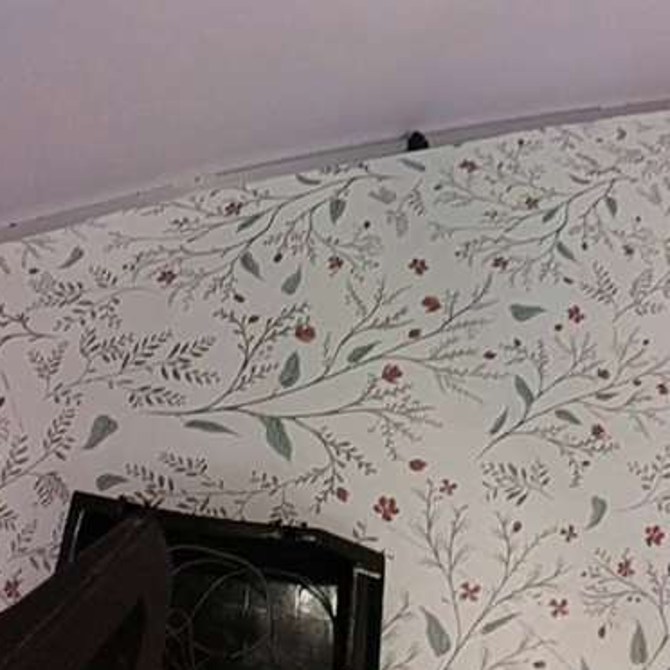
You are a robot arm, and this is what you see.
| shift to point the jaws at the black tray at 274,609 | left 3.5 inches, down 10.0 inches |
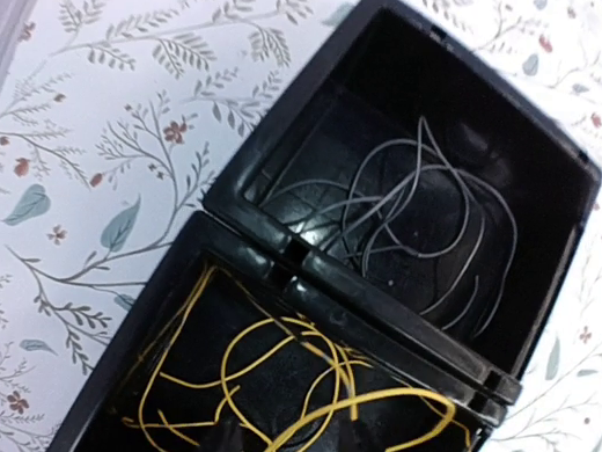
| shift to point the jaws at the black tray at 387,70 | right 1.8 inches, up 3.3 inches |
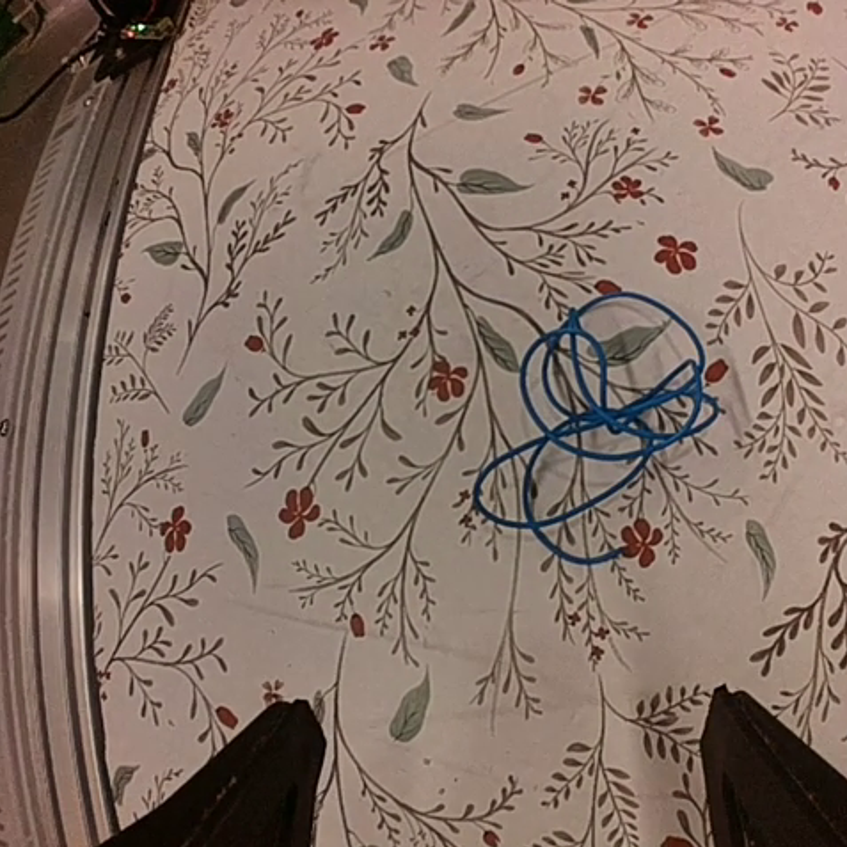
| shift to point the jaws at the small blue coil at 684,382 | right 2.4 inches, up 0.6 inches |
